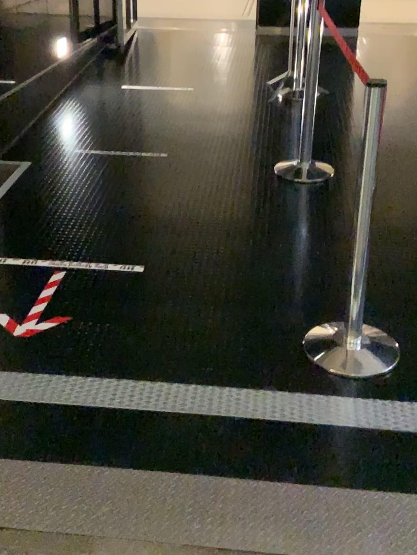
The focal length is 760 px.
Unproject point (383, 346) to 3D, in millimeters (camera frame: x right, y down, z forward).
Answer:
(654, 257, 2870)

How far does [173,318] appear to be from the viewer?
3055 millimetres

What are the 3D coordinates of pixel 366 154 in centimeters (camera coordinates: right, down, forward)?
(52, -41, 248)

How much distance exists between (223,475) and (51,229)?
6.38 ft

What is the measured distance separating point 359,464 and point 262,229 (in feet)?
5.38

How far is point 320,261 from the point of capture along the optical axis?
11.4 ft

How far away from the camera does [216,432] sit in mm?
2468

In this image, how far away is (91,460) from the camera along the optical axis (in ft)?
7.66

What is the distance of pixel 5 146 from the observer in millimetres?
4915

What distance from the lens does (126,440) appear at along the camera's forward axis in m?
2.43

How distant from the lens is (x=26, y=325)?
2.97m

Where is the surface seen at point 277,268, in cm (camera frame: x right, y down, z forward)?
(31, -4, 342)

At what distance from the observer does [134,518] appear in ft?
7.04

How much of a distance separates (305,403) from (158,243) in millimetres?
1356

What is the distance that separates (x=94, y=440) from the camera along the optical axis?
2418mm
